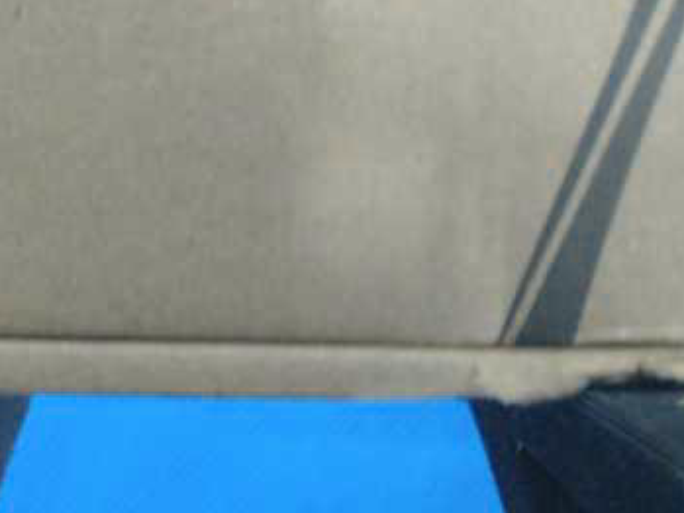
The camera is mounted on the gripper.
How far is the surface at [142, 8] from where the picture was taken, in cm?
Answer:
11.3 cm
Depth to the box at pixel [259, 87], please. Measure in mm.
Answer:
115 mm
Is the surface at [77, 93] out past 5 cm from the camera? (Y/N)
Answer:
Y
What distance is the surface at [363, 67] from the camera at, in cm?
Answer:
11.5 cm
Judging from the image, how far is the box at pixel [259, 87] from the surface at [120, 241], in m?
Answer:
0.019 m
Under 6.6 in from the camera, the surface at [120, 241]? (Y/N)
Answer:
Y
